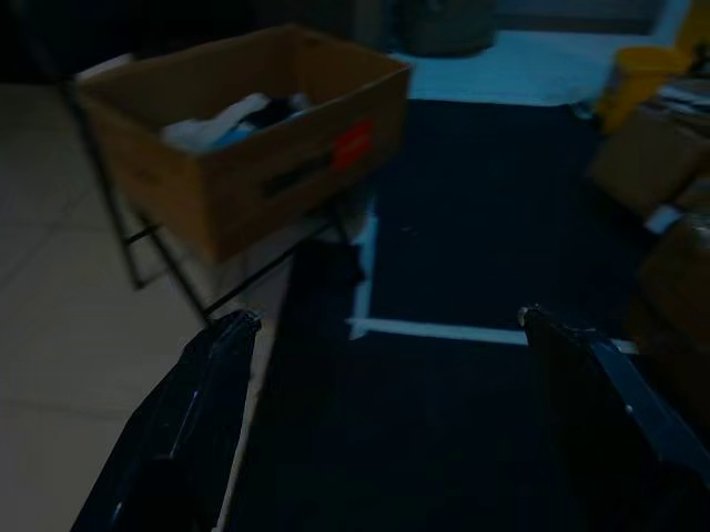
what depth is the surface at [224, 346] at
The depth is 8.7 centimeters.
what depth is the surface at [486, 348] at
The depth is 96.6 centimeters.
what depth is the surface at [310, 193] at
The depth is 71.4 centimeters.
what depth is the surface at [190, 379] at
The depth is 7.8 centimeters.
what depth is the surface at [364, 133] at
The depth is 74.3 centimeters.
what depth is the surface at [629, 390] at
The depth is 7.2 centimeters.
